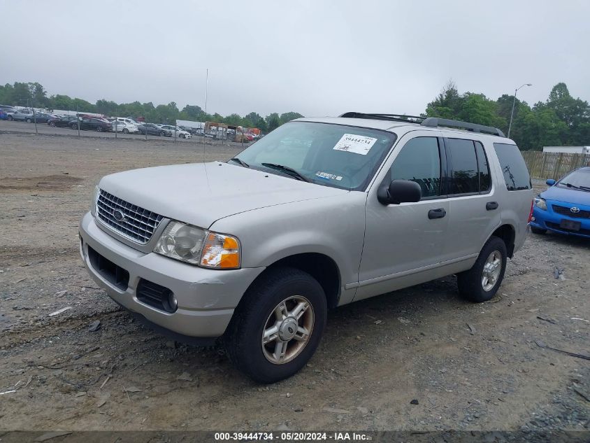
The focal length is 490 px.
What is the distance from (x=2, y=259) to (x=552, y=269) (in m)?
7.44

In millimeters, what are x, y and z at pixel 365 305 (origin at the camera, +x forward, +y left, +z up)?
(5294, -763, -902)

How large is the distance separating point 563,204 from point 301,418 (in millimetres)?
8172

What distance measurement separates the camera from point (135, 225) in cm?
337

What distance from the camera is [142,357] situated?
374 cm

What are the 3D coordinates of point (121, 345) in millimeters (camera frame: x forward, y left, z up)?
(3874, 1368, -974)

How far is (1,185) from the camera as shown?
1009 cm

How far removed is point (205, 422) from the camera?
3.05 metres

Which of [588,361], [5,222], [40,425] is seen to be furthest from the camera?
[5,222]

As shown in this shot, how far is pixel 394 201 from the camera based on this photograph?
12.7ft

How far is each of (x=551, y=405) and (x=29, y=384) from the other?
3.66 m

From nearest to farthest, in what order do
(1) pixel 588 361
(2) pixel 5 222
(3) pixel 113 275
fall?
(3) pixel 113 275, (1) pixel 588 361, (2) pixel 5 222

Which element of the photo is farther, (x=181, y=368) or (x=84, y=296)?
(x=84, y=296)

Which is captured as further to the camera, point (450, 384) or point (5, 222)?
point (5, 222)

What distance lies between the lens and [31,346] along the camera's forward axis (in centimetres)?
373

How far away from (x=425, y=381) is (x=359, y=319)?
3.87 feet

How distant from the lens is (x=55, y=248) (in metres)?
6.09

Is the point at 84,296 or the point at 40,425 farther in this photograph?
the point at 84,296

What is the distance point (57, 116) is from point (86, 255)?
45327 mm

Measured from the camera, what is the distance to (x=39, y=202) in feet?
28.8

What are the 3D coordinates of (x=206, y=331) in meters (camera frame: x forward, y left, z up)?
(3.04, 0.55, -0.68)

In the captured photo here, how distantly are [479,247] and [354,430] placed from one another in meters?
2.87

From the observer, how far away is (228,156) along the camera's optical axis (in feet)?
87.2
